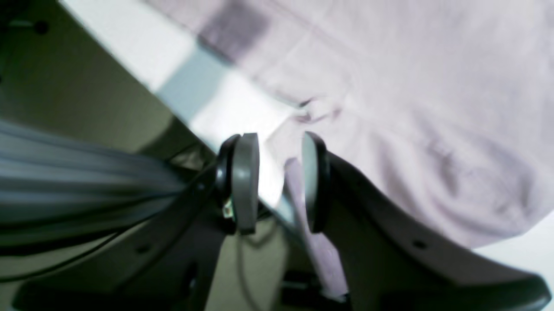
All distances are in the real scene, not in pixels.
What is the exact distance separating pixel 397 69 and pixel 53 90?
5.127 feet

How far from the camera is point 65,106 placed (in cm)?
115.2

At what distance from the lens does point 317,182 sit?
3.50 inches

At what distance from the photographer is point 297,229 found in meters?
0.23

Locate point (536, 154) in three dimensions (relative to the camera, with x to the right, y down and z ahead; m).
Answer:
(0.231, -0.001, 0.209)

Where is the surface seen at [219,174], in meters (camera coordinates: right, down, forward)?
(-0.022, 0.007, 0.087)

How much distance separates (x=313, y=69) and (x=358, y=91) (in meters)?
0.05

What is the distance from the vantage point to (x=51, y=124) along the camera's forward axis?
1147mm

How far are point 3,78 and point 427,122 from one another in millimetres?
1881

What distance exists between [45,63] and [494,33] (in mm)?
1724

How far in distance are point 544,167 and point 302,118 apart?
0.22 meters

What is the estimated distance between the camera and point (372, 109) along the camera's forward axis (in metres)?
0.24

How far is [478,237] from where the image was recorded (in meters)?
0.21

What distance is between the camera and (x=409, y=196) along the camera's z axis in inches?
8.70

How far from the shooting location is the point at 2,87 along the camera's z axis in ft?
3.91

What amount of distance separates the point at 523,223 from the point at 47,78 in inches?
68.45

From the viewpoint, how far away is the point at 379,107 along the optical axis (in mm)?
236

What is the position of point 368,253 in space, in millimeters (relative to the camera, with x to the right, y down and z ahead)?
(25, 27, 65)
